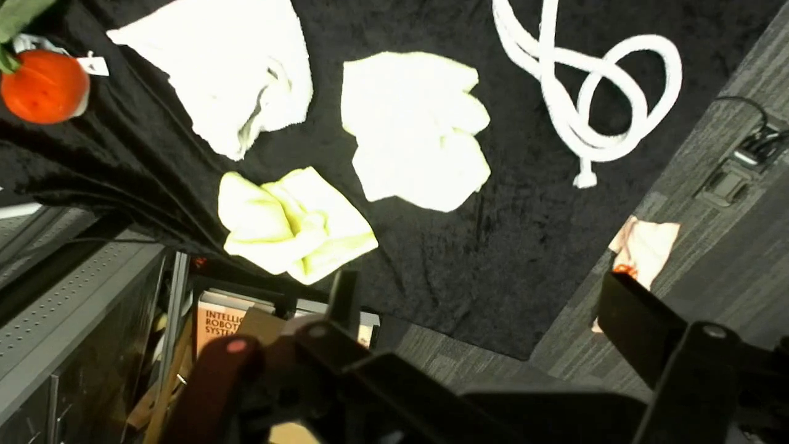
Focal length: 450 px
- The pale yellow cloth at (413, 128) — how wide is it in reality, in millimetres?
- around 152mm
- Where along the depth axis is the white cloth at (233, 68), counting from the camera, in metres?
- around 0.48m
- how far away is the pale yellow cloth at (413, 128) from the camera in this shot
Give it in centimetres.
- around 47cm
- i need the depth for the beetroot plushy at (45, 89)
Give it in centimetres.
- around 47cm
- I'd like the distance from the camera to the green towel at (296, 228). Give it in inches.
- around 22in
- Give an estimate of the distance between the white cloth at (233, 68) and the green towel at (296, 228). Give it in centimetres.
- around 19cm
